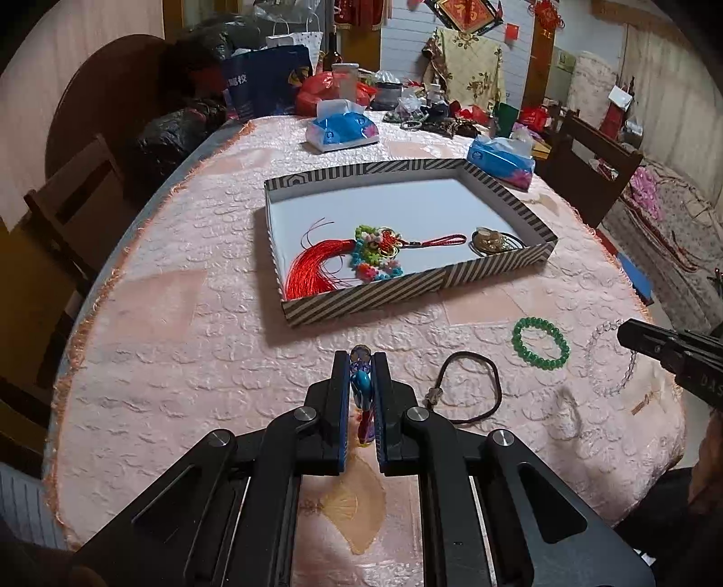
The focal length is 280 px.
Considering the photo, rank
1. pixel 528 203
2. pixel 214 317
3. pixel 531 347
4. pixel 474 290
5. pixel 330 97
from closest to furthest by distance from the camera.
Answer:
1. pixel 531 347
2. pixel 214 317
3. pixel 474 290
4. pixel 528 203
5. pixel 330 97

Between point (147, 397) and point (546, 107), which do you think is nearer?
point (147, 397)

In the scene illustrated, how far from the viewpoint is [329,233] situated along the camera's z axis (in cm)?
32.1

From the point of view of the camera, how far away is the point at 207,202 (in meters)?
0.383

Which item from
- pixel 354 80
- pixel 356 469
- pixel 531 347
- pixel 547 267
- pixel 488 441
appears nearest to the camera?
pixel 488 441

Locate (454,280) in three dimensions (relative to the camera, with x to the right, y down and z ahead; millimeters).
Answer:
(95, -15, 259)

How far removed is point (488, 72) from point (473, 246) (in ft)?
10.137

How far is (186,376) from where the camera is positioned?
0.202 m

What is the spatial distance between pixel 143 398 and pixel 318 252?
0.755 feet

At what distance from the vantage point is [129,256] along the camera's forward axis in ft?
1.005

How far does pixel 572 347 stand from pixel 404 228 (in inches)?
9.44

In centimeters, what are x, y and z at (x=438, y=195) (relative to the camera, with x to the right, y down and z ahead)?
(12.2, -15.0, 38.5)

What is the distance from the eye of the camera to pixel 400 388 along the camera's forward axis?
0.309ft

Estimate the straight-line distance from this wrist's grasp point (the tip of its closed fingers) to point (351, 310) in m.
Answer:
0.115

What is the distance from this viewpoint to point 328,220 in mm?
338

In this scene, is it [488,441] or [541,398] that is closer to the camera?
[488,441]

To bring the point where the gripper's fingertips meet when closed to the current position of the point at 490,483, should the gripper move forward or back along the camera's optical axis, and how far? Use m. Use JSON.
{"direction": "back", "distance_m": 0.075}

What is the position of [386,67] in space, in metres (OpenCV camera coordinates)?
(0.288, -2.257, 2.059)

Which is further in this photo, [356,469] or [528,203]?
[528,203]

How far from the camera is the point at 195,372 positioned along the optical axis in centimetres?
20.6

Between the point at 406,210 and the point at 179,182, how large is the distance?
17.77 inches

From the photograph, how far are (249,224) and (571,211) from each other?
55.5 centimetres

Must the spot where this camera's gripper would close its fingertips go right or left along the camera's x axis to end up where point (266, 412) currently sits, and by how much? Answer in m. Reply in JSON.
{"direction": "left", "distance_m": 0.068}

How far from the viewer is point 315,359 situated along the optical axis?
0.220 metres

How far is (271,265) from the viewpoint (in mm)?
290

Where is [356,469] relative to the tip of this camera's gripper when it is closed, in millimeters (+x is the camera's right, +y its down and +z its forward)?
(-1, 84, 33)

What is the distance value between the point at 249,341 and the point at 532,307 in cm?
28.2
